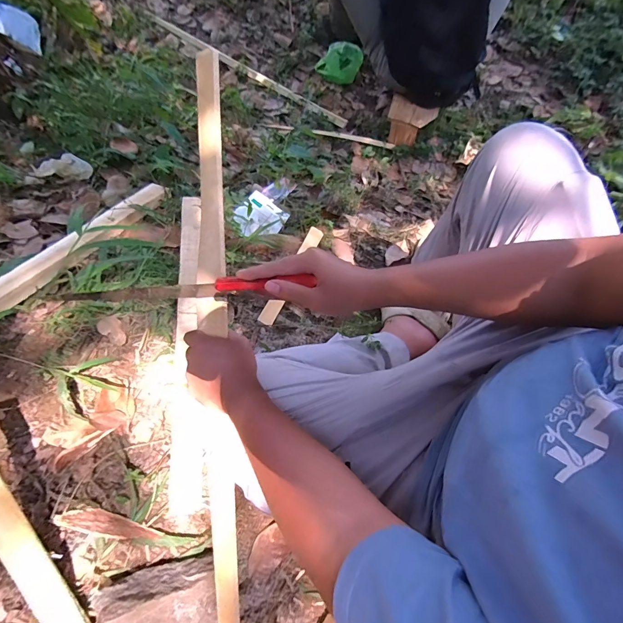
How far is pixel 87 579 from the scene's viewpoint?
0.54 meters

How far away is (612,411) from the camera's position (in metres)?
0.23

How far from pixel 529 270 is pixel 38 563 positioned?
714 millimetres

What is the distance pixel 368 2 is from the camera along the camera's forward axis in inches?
52.39

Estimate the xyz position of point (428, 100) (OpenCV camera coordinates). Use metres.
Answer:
(0.474, -0.849, 1.406)

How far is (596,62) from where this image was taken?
1.55m

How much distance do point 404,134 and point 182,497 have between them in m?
1.48

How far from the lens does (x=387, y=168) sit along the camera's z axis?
4.670 feet

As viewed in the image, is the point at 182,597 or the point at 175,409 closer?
the point at 182,597

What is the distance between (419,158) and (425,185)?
19.1 centimetres

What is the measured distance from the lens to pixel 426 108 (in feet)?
4.50

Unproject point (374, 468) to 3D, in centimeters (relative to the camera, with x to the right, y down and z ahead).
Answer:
(8.1, 20.1, 45.0)

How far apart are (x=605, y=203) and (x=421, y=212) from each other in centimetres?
81.3

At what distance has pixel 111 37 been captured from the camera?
1715 mm

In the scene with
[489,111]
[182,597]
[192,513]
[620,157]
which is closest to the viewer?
[182,597]

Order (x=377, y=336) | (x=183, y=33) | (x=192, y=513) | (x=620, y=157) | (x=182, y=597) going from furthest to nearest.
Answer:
(x=183, y=33), (x=620, y=157), (x=377, y=336), (x=192, y=513), (x=182, y=597)

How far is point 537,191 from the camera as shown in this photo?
47.7 cm

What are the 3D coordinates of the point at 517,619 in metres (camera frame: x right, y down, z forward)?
(0.113, 0.167, 0.188)

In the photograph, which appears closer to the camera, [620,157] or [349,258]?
[349,258]

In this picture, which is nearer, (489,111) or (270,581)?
(270,581)

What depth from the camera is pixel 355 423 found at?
0.48 meters

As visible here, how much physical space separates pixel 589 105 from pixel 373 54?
1051mm

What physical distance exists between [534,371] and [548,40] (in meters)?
2.06
